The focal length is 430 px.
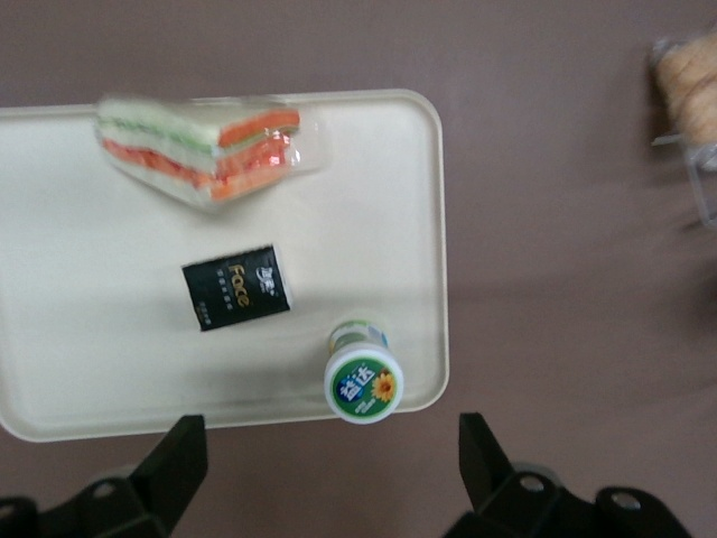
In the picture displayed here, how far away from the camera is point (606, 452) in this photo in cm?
40.8

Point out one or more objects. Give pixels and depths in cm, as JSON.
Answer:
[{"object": "green gum", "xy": [363, 380], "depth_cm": 29.3}, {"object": "wrapped triangular sandwich", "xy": [206, 142], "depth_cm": 24.6}, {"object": "small black packet", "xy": [235, 287], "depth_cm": 33.2}, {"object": "tray", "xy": [67, 370], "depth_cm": 36.3}]

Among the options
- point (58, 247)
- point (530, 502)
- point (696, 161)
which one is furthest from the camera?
point (58, 247)

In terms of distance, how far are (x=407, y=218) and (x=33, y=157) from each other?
300mm

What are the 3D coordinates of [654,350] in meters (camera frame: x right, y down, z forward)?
(0.269, 0.074, 0.394)

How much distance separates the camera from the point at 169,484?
113 mm

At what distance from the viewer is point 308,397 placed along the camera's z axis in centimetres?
37.9

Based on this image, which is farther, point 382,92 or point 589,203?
point 589,203

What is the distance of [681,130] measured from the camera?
0.33 metres

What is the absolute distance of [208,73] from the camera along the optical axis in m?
0.34

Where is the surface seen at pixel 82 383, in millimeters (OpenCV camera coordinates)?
(-240, 98, 365)

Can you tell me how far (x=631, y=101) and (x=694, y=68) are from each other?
0.04 meters

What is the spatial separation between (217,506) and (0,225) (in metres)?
0.30

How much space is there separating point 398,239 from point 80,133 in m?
0.27

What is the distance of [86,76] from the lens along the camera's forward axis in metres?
0.33

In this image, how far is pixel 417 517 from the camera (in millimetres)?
406

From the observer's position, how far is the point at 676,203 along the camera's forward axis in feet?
1.22

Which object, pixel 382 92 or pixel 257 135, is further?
pixel 382 92
